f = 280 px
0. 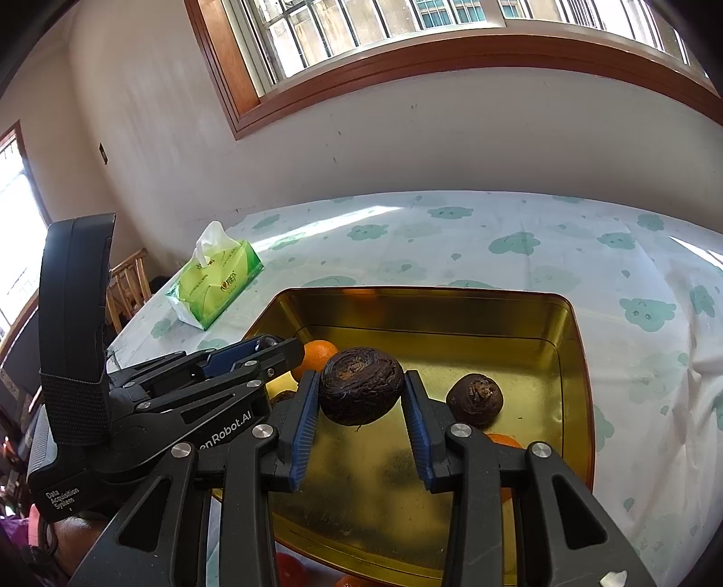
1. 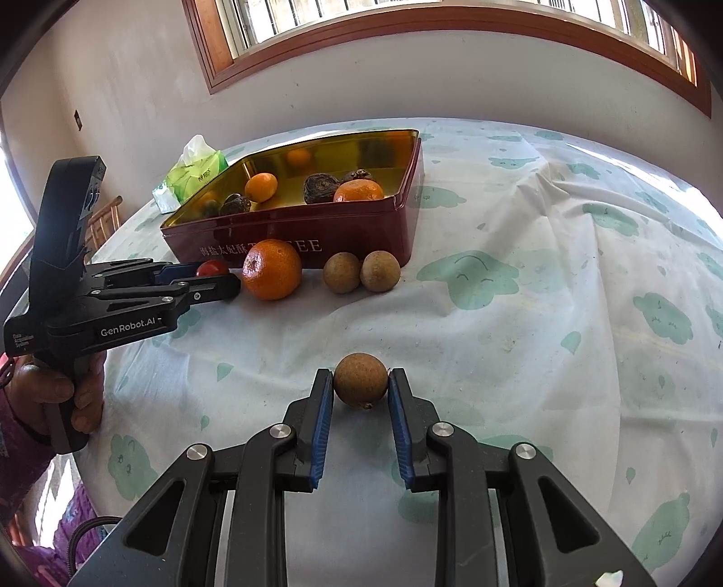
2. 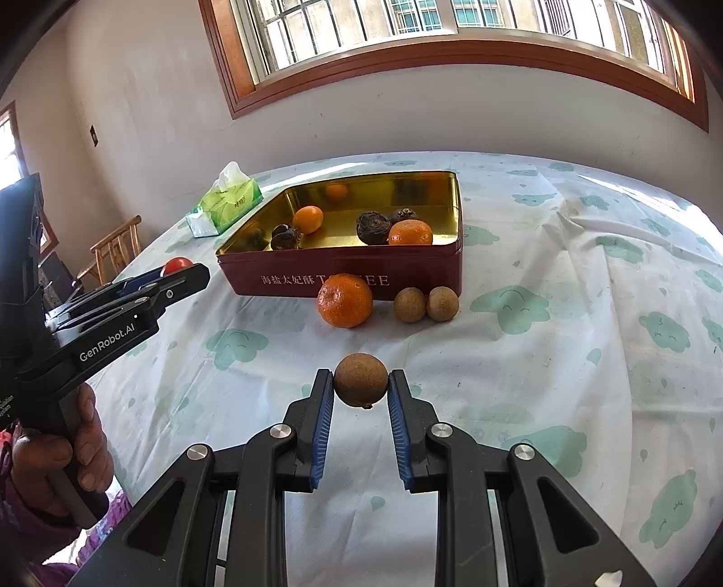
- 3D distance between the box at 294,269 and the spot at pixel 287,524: 19.0 cm
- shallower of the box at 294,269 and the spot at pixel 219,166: the box at 294,269
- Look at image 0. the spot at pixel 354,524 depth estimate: 12.9 cm
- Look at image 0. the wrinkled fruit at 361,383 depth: 10.6 cm
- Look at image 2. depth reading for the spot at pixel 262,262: 23.4 cm
